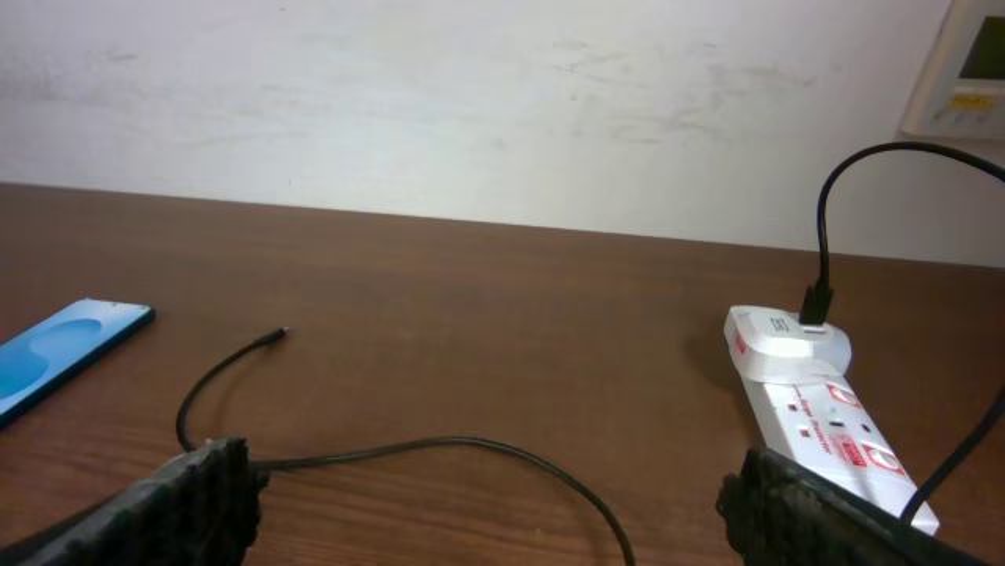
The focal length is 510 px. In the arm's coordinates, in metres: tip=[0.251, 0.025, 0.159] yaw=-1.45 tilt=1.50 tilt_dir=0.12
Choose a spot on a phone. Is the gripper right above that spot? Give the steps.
Phone: pixel (54, 351)
Spot straight below the gripper: below the picture
Gap right in the picture ≈ -0.329 m
Gap up in the picture ≈ 0.235 m
Picture right, in the arm's axes = (cos(yaw), sin(yaw)) = (cos(-1.45), sin(-1.45)) = (0.121, -0.993)
Picture up, in the arm's axes = (-sin(yaw), cos(yaw)) = (0.993, 0.121)
Move = gap right × picture right + gap up × picture up = -0.329 × (0.121, -0.993) + 0.235 × (0.993, 0.121) = (0.194, 0.355) m
Goal = tip + move = (0.251, 0.025) + (0.194, 0.355) = (0.445, 0.380) m
Length of the move = √(0.194² + 0.355²) = 0.405 m
Lined up (within 0.02 m)? 0.405 ≥ 0.02, so no
